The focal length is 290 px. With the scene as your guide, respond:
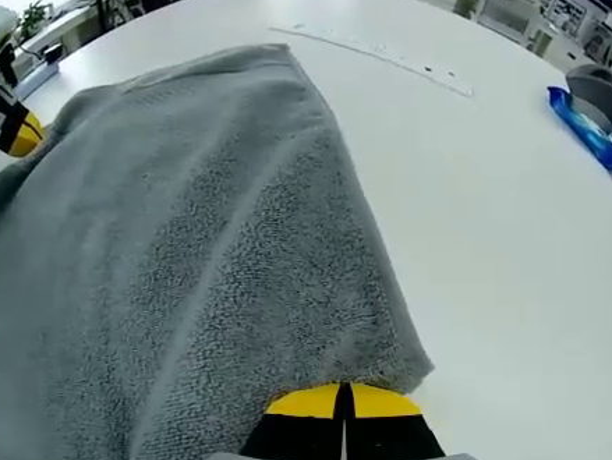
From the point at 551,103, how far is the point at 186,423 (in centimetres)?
56.0

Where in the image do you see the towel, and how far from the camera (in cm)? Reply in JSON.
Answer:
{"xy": [180, 250], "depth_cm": 13.9}

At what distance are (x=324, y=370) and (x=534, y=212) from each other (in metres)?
0.196

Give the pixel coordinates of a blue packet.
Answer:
[588, 124]

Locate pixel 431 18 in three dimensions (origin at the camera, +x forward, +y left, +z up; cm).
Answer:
(48.9, -26.1, 48.3)

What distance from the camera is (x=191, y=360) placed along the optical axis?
0.107m

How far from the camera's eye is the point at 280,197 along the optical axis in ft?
0.498

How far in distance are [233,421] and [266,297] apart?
0.055 m

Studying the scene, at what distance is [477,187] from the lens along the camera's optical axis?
7.29 inches

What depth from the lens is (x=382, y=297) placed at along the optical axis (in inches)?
4.86

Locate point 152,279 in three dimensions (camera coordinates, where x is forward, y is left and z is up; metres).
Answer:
(0.130, 0.076, -0.023)

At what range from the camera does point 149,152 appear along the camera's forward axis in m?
0.179

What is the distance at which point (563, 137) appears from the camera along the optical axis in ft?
0.858

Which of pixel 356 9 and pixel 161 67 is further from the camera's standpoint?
pixel 356 9

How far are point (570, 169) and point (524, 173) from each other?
0.336ft

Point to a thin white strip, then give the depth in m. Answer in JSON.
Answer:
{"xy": [375, 52], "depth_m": 0.310}

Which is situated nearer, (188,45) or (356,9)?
(188,45)

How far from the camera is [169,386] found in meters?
0.101

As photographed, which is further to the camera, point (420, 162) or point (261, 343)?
point (420, 162)

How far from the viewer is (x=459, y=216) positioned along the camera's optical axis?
0.553ft
